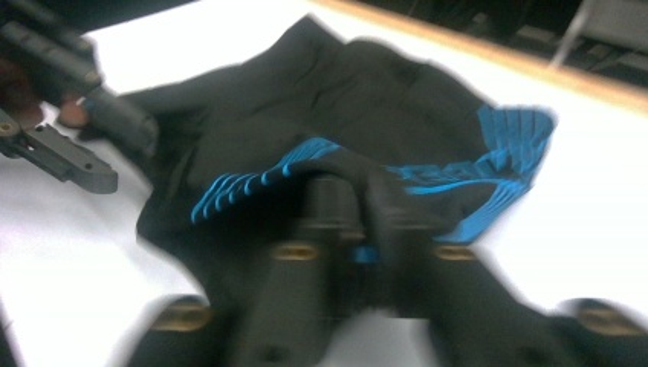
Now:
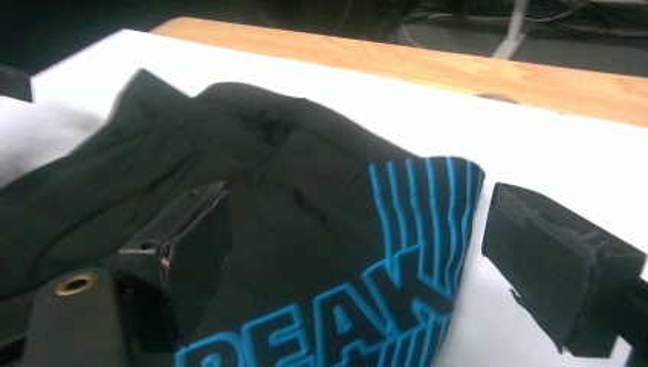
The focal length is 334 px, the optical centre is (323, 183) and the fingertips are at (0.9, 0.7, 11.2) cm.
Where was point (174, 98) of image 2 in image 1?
[332, 42]
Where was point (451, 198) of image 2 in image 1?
[534, 134]
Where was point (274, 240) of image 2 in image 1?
[415, 134]
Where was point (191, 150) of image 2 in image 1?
[349, 77]
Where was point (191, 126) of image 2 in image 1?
[349, 62]
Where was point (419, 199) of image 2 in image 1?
[513, 131]
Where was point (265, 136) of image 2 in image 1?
[401, 80]
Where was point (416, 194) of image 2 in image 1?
[511, 129]
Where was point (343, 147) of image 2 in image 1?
[456, 96]
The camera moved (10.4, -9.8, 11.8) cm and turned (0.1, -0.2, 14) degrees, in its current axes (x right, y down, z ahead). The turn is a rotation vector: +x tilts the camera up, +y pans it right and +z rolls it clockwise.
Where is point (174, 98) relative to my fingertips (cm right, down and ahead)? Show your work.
Same point in image 1: (332, 42)
Lens distortion: small
With the camera's turn undone = (332, 42) rotated by (-0.1, 0.2, -14) degrees = (299, 45)
Disparity in x = 299 − 174 = 125 px
Pixels from centre = 299 − 323 = -24 px
Depth = (focal length × move right − pixels from centre × move ahead) ÷ disparity = (334 × 10.4 − (-24) × 11.8) ÷ 125 = (3473.6 − (-283.2)) ÷ 125 = 3756.8 ÷ 125 = 30.1 cm
Right of the camera = (x − centre x) × depth ÷ focal length = (174 − 323) × 30.1 ÷ 334 = -13.4 cm
Down from the camera = (y − centre y) × depth ÷ focal length = (98 − 183) × 30.1 ÷ 334 = -7.7 cm
From the fingertips = (right, down, depth) − fingertips = (-13.4, -7.7, 30.1) − (0.9, 0.7, 11.2) = (-14.3, -8.4, 18.9) cm
Between the fingers? no
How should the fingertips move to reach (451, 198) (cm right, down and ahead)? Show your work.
Same point in image 1: (534, 134)
Lens distortion: small
With the camera's turn undone = (534, 134) rotated by (-0.1, 0.2, -14) degrees = (517, 85)
Disparity in y = 85 − 198 = -113 px
Pixels from centre = 85 − 183 = -98 px
Depth = (focal length × move down − pixels from centre × move ahead) ÷ disparity = (334 × (-9.8) − (-98) × 11.8) ÷ (-113) = (-3273.2 − (-1156.4)) ÷ (-113) = -2116.8 ÷ (-113) = 18.7 cm
Right of the camera = (x − centre x) × depth ÷ focal length = (451 − 323) × 18.7 ÷ 334 = 7.2 cm
Down from the camera = (y − centre y) × depth ÷ focal length = (198 − 183) × 18.7 ÷ 334 = 0.8 cm
From the fingertips = (right, down, depth) − fingertips = (7.2, 0.8, 18.7) − (0.9, 0.7, 11.2) = (6.3, 0.1, 7.5) cm
Between the fingers? no
